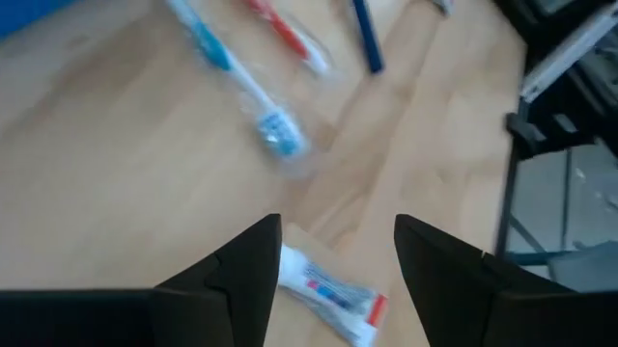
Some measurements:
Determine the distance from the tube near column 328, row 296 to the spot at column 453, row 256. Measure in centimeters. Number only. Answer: 11.7
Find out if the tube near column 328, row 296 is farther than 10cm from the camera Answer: yes
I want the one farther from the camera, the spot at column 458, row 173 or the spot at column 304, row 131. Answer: spot at column 458, row 173
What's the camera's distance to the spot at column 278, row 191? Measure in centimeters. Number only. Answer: 19.7
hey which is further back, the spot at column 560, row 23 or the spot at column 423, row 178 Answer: spot at column 560, row 23
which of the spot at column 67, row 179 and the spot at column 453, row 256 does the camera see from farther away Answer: spot at column 67, row 179
